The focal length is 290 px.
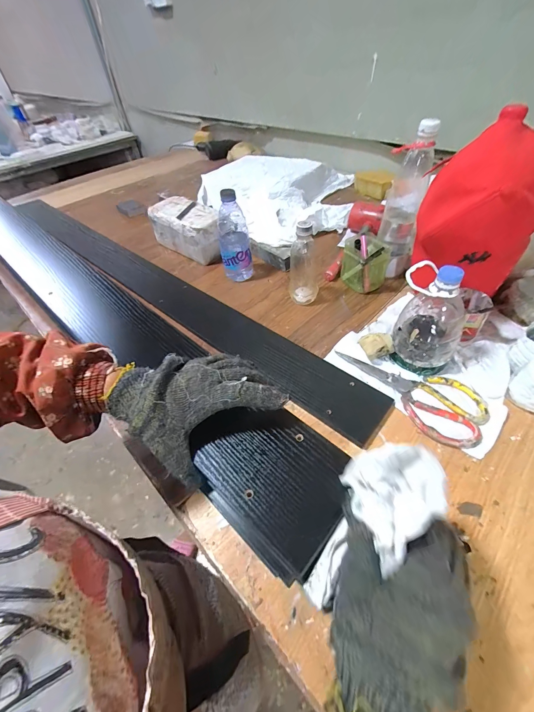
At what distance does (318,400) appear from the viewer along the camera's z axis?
46.6cm

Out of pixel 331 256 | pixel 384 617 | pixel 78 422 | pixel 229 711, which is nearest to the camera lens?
pixel 384 617

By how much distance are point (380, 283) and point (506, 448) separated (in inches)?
15.95

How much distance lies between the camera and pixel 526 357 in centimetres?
45.2

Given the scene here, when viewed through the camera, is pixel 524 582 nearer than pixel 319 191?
Yes

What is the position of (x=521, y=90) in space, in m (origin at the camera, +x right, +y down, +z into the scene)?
(0.662, -0.689, 0.747)

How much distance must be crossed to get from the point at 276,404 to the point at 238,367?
6.2 cm

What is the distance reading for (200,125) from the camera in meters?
1.813

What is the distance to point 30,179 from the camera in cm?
189.3

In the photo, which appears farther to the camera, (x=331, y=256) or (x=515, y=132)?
(x=331, y=256)

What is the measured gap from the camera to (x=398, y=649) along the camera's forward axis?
158 millimetres

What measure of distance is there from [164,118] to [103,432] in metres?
2.160

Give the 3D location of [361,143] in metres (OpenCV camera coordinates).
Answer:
(0.421, -0.948, 1.282)

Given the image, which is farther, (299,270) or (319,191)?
(319,191)

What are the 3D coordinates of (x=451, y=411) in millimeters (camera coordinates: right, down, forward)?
(283, 85, 441)

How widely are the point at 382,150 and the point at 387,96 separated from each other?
20.3 centimetres

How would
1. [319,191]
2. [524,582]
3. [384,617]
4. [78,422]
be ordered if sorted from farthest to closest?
[319,191]
[524,582]
[78,422]
[384,617]

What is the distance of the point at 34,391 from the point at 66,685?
0.196 metres

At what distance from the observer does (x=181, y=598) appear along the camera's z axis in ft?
1.233

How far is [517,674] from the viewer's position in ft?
0.879

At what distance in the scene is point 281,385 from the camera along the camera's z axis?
0.476 m

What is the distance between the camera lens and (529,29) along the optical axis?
39.52 inches
